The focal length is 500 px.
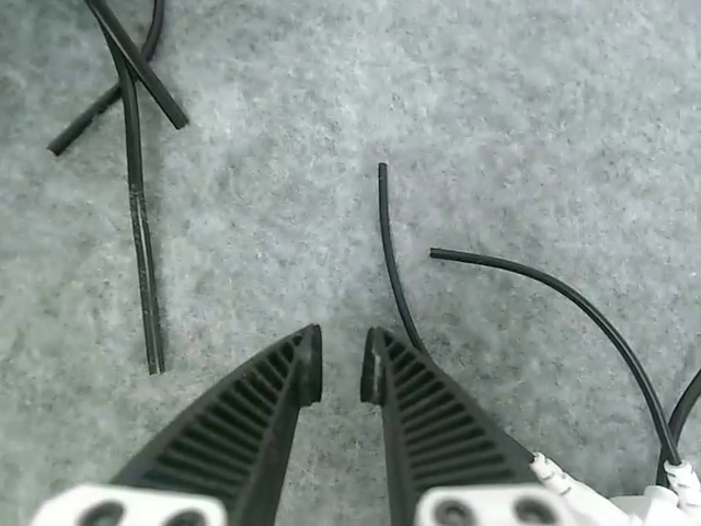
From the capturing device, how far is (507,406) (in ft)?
0.619

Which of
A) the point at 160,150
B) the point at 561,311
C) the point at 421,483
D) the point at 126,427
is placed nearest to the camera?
the point at 421,483

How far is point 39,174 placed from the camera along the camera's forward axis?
0.542 ft

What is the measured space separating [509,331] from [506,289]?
1.6 cm

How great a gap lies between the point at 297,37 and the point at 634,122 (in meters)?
0.160

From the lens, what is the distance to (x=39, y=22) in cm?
17.6

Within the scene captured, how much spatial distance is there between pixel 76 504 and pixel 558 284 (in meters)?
0.184

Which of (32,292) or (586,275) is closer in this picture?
(32,292)

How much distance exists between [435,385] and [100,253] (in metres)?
0.120

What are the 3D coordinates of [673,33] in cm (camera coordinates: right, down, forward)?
(16.7, -11.4, 25.2)

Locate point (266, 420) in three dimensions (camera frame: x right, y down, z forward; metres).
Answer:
(-0.015, 0.031, 0.097)

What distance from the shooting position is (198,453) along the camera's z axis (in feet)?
0.282

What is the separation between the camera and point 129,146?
0.553 ft

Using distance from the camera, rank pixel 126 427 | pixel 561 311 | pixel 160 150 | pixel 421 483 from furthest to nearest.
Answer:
pixel 561 311 → pixel 160 150 → pixel 126 427 → pixel 421 483

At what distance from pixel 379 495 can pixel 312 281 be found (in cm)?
7.7

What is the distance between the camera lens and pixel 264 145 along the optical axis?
7.33 inches

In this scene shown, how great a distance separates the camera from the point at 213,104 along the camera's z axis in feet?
0.605

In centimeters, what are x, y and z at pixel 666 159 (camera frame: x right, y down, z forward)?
(15.0, -4.6, 23.3)

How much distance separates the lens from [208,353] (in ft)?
0.546

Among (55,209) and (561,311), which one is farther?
(561,311)

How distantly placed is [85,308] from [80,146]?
0.055m

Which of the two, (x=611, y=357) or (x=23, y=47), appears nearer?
(x=23, y=47)

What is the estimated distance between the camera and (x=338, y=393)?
6.85 inches
